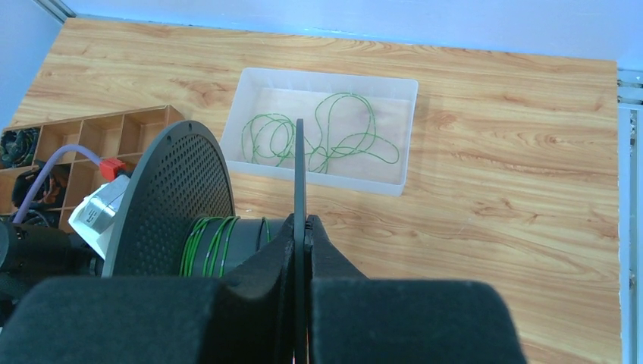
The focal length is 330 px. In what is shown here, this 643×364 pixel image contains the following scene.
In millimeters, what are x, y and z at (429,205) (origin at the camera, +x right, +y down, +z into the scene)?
(166, 38, 488)

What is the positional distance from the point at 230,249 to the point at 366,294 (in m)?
0.145

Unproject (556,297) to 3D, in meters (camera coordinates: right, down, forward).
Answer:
(0.312, 0.155, 0.424)

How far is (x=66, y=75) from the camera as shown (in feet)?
2.294

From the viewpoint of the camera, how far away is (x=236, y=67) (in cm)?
62.9

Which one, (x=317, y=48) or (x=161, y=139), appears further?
(x=317, y=48)

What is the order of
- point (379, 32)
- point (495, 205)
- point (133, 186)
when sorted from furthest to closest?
point (379, 32), point (495, 205), point (133, 186)

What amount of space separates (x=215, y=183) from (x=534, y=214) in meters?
0.453

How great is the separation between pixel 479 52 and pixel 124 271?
61.1 cm

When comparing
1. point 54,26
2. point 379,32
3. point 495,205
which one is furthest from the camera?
point 54,26

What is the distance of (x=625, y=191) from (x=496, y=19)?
315 millimetres

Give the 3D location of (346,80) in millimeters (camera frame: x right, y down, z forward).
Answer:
(45, -162, 532)

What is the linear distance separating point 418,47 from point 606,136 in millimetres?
318

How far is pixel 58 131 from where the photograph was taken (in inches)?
24.26

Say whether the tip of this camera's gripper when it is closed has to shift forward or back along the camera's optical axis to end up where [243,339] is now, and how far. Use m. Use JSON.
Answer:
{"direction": "back", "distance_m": 0.101}

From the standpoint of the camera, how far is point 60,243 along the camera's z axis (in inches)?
12.59

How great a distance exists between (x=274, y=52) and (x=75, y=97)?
43.2cm

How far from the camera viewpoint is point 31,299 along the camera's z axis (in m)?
0.033

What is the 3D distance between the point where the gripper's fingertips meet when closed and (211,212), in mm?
75

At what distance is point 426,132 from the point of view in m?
0.524

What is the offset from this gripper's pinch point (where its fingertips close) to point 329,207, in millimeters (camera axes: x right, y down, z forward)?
(23, 23, 363)

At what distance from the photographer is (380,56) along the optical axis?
583 mm

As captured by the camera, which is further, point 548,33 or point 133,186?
point 548,33

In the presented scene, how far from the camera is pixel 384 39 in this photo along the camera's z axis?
1.940ft

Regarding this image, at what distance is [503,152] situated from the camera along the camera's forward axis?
494 mm

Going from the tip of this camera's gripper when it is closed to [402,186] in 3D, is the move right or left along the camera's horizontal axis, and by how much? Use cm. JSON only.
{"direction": "right", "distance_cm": 12.2}
